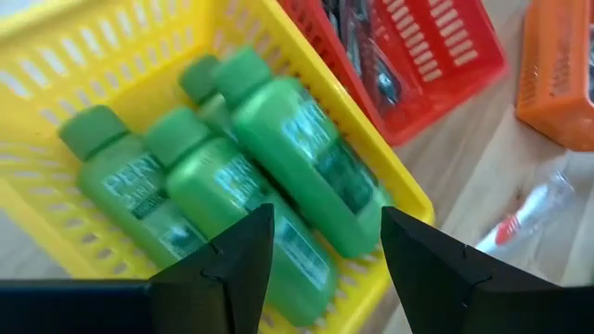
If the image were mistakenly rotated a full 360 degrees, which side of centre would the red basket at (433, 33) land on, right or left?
right
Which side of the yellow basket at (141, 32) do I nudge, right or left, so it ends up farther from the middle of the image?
right
